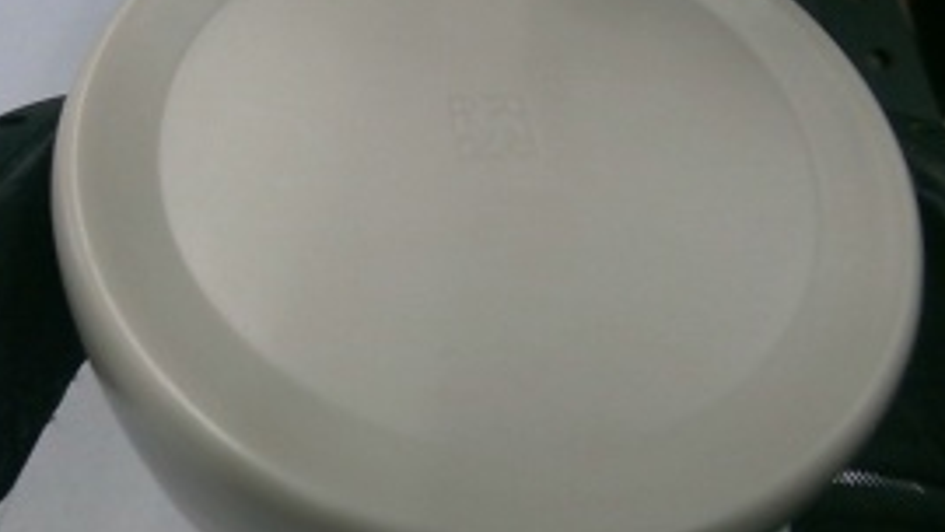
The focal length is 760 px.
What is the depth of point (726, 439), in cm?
6.6
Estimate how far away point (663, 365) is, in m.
0.069
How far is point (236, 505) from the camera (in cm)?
6.4
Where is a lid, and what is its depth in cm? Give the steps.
Position in the image: (488, 232)
Endpoints: (57, 153), (916, 276)
Size in pixels = √((916 - 57)² + (276 - 153)²) = 868 px
Physical size ≈ 8.7 cm
Depth = focal length · physical size / size in pixels = 760 · 8.7 / 868 = 7.6 cm
